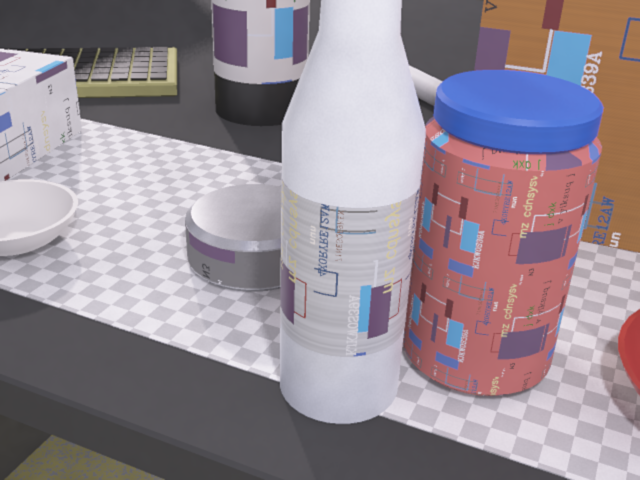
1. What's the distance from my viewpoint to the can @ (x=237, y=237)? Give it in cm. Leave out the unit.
43.9
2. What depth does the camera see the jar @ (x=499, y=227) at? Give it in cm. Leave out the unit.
32.6
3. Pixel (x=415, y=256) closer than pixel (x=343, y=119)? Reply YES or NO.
NO
